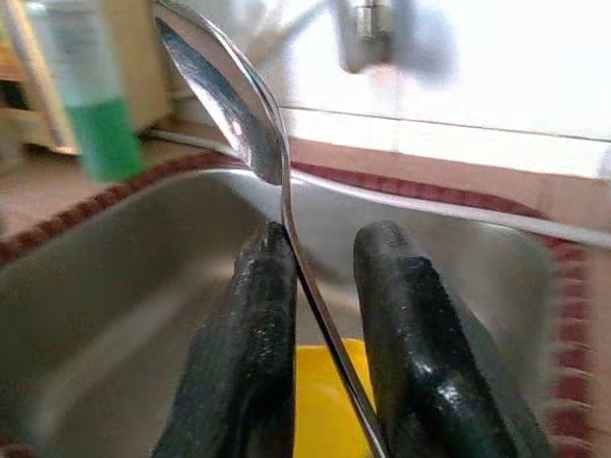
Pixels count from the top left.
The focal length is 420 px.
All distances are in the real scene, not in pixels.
the point at (516, 145) ↔ the point at (159, 91) distance	413 millimetres.
the point at (159, 91) distance to camera	520 millimetres.
farther one between the point at (578, 366) and the point at (283, 455)	The point at (578, 366).
the point at (242, 217) rearward offset from the point at (516, 145)	93 millimetres.
distance the point at (242, 217) to the point at (578, 366)	353 millimetres.
depth of the point at (600, 428)	181 millimetres.
range to the point at (83, 24)	363 millimetres.
the point at (600, 428) ↔ the point at (283, 455) distance	182 millimetres.
